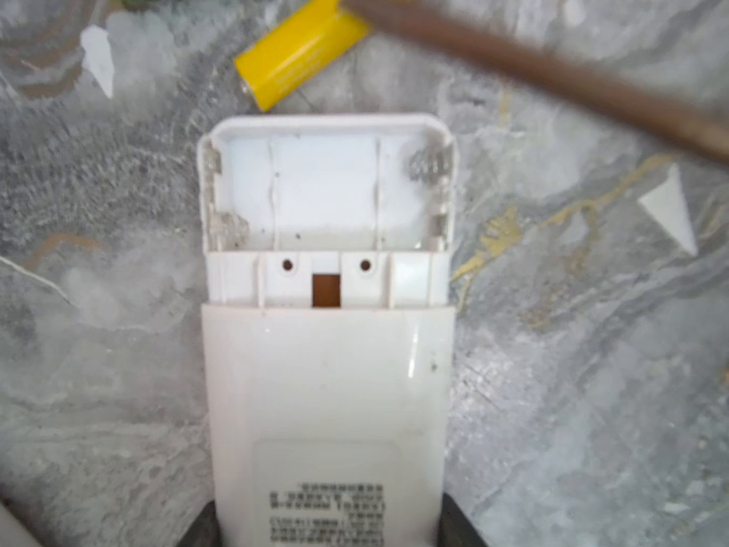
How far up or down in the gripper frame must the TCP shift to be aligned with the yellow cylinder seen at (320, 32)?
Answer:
Up by 0.102 m
